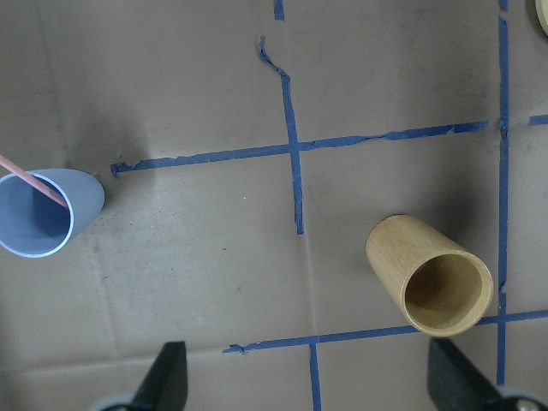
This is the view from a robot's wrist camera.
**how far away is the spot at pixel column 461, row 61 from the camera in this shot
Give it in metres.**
Close to 0.424m.

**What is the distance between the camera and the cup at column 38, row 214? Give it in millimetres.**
Estimated at 405mm.

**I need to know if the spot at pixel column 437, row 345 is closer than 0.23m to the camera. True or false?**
True.

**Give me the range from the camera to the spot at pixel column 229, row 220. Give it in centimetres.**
About 45.8cm from the camera.

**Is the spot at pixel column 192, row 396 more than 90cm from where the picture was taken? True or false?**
False.

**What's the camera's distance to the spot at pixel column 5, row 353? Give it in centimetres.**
It's about 49.2cm away.

